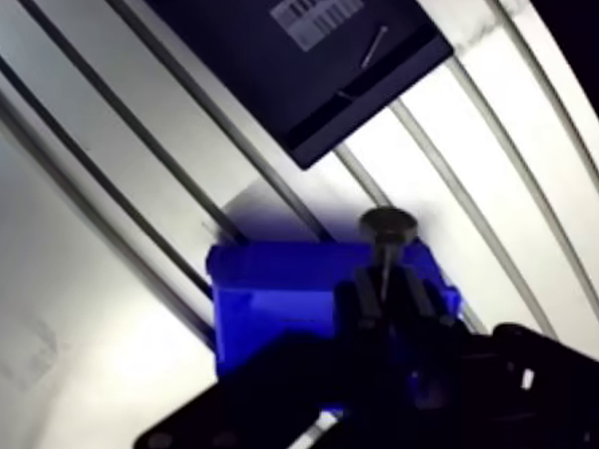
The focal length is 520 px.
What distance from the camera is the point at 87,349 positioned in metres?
0.41

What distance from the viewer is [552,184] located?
35.6 centimetres

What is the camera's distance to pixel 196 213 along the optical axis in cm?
37.5

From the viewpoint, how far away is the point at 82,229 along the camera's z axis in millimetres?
370

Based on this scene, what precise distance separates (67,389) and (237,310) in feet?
0.66

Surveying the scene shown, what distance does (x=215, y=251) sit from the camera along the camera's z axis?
0.36 m

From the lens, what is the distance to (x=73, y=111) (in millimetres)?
347

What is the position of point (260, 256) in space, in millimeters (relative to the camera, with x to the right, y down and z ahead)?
(-27, 22, 356)

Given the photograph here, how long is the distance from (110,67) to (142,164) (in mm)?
75

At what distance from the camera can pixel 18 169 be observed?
1.153ft

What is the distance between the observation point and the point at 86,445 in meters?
0.46

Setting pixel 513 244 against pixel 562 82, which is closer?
pixel 562 82

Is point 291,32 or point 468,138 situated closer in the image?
point 291,32

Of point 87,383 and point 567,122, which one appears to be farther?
point 87,383

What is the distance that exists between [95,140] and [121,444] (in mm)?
302

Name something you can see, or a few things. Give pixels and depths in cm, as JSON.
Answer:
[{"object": "blue bin", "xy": [261, 280], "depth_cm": 32.3}]

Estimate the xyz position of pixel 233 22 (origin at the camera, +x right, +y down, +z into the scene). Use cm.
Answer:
(-4.2, -13.2, 31.5)
